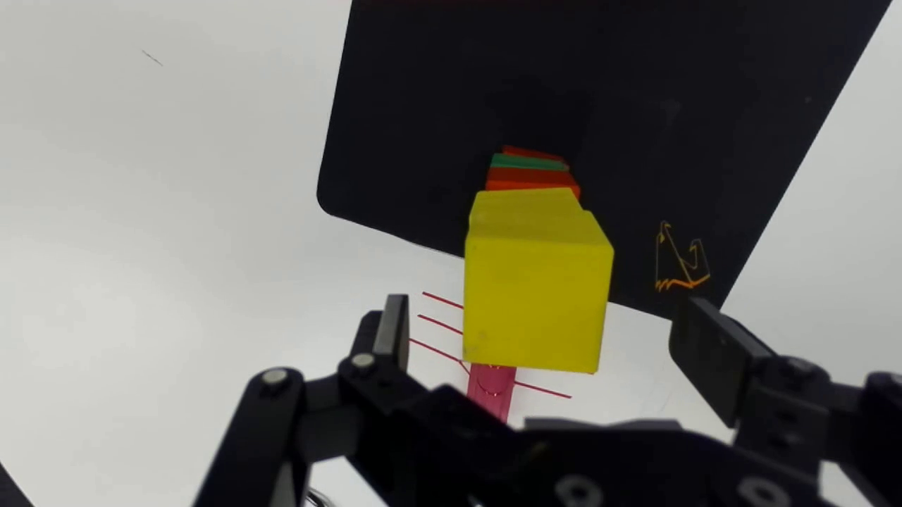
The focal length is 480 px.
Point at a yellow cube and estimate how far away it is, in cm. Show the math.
Location: (540, 251)
Edge pixels: (465, 271), (609, 283)
Span in pixels = sqrt((609 - 465)**2 + (283 - 271)**2) = 144 px
Actual span ~ 4.9 cm
Depth = focal length * actual span / span in pixels = 480 * 4.9 / 144 = 16.3 cm
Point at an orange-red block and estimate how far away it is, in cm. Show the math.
Location: (509, 178)
Edge pixels: (488, 177), (578, 185)
Span in pixels = sqrt((578 - 488)**2 + (185 - 177)**2) = 90 px
Actual span ~ 4.9 cm
Depth = focal length * actual span / span in pixels = 480 * 4.9 / 90 = 26.1 cm
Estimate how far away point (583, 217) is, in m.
0.197
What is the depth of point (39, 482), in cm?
61.0
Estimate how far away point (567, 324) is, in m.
0.169
